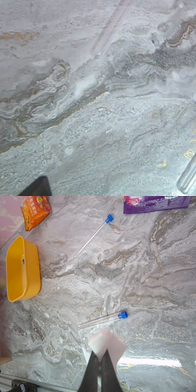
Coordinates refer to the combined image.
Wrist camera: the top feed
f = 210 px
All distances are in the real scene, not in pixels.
[request] Now find how far the point at (99, 145) is from the point at (133, 52).
[reply] approx 131 millimetres
[request] How far do you reckon the point at (109, 165) is from the point at (83, 94)?
[reply] About 95 millimetres apart.
[request] Find the distance between the point at (107, 48) and the point at (23, 132).
[reply] It's about 148 millimetres.
[request] Need depth of the point at (46, 2) from the camera.
[reply] About 316 millimetres from the camera.
[request] From the camera, how far is the point at (133, 52)?
[reply] Its depth is about 306 millimetres.
[request] How far does the point at (23, 132) lie from the point of view of this shot?
[reply] About 302 millimetres from the camera.
